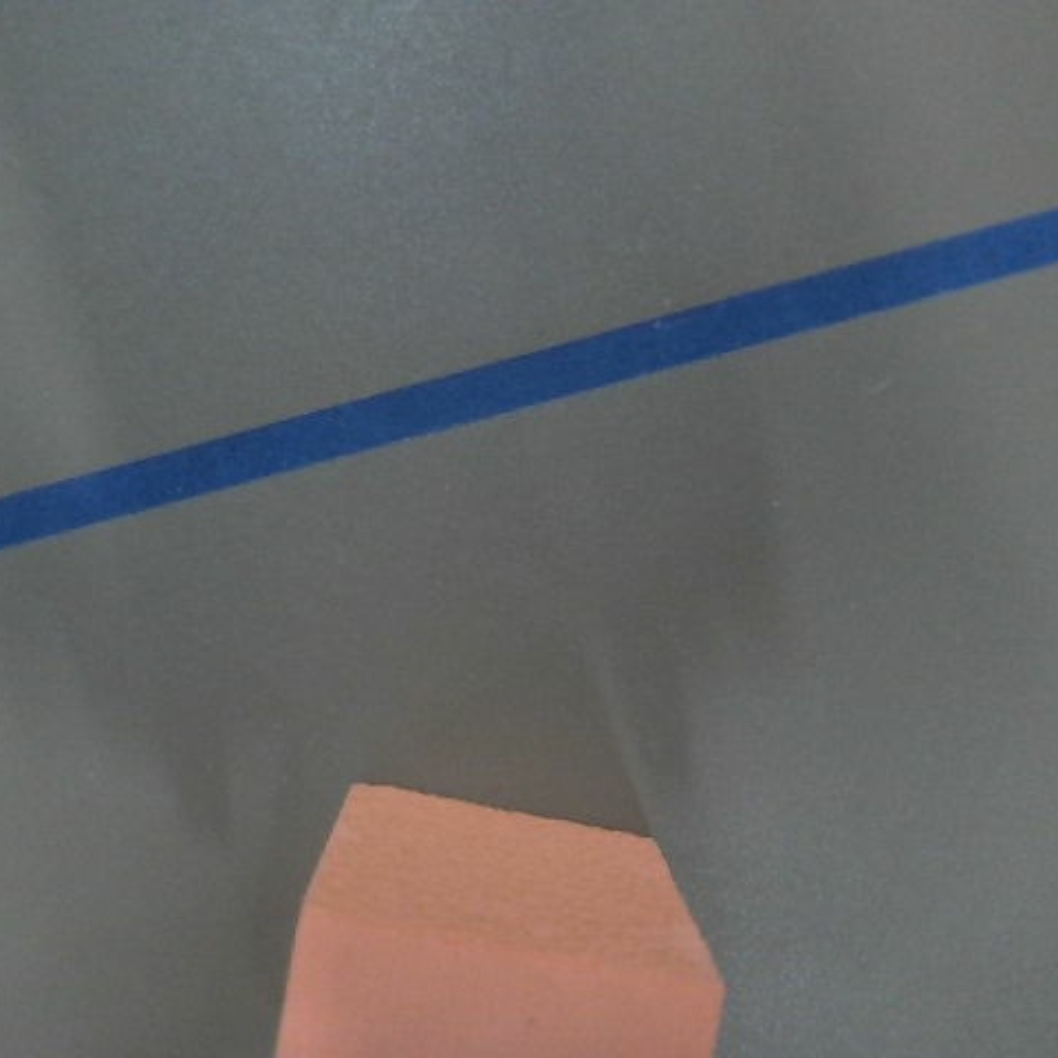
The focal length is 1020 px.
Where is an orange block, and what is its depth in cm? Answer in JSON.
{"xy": [494, 940], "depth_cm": 14.1}
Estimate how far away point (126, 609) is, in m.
0.207
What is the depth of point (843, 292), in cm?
19.7
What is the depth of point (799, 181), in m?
0.196
